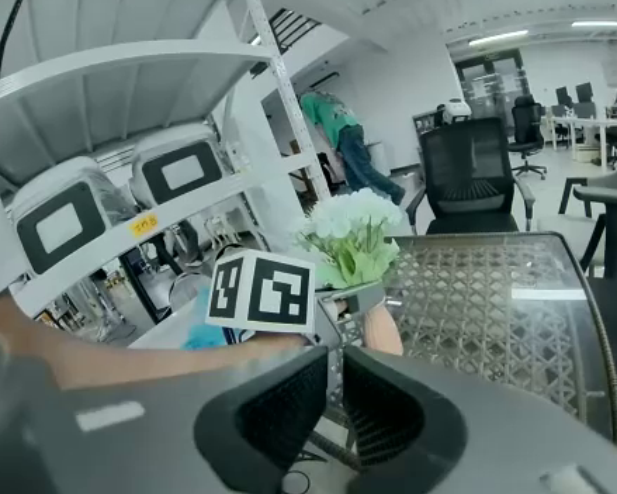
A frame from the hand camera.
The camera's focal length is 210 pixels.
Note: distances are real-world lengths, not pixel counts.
Question: Quick check: how far is the point at x=176, y=344 from the point at x=248, y=342?
Answer: 69.0cm or so.

Question: Checking: how far is the point at x=248, y=342 from my camera right now?
Answer: Around 18.4cm.

Question: whats closer to the camera the point at x=267, y=206 or the point at x=176, y=344
Answer: That would be the point at x=176, y=344.

Question: The point at x=200, y=118 or the point at x=263, y=320, farther from camera?
Answer: The point at x=200, y=118 is farther.

Question: Give the depth of the point at x=416, y=244 relative to the camera.
Answer: Around 62.5cm.

Question: please estimate depth for the point at x=330, y=420
Answer: 27.0cm, roughly.

